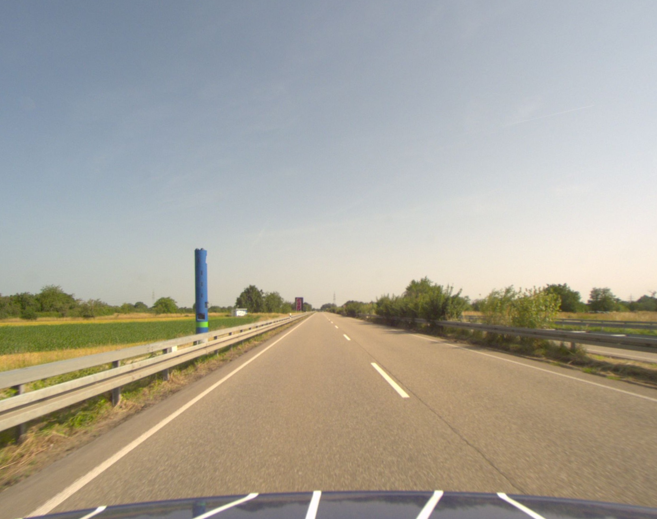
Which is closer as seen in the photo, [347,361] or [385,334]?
[347,361]

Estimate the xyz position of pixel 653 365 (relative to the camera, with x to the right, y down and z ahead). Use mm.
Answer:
(8620, 2825, 9470)

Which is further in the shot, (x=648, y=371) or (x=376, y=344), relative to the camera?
(x=376, y=344)

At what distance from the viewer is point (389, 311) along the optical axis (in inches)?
1347

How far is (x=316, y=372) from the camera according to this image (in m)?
9.20

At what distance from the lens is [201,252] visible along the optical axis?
1355 centimetres

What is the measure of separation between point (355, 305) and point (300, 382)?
6258 centimetres

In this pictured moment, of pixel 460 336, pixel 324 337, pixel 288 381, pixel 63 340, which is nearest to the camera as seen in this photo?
pixel 288 381

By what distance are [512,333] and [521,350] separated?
1.09 m

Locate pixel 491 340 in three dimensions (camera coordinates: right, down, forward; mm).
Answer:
(6659, 3299, 14565)

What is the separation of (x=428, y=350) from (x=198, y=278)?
29.3ft

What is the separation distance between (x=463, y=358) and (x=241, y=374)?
6631 mm

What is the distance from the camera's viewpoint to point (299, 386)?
296 inches

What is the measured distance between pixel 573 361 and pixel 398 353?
4.97m

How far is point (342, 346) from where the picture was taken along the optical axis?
15042 millimetres

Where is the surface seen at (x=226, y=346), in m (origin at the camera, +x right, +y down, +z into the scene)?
(-3.45, 2.94, 11.82)

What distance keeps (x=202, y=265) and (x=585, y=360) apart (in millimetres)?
12509

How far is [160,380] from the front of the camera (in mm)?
7797

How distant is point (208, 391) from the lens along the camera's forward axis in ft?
23.9

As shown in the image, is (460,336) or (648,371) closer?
(648,371)

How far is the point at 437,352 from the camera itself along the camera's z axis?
40.7 feet

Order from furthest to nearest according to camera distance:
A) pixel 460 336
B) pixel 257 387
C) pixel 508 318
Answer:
pixel 460 336, pixel 508 318, pixel 257 387

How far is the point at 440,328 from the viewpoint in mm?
20781
